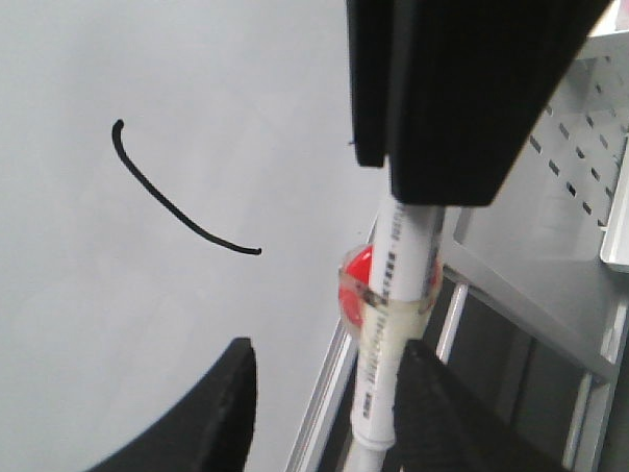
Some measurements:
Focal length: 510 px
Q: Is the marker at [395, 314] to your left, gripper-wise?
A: no
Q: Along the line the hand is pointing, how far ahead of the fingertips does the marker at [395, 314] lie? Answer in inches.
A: 0.2
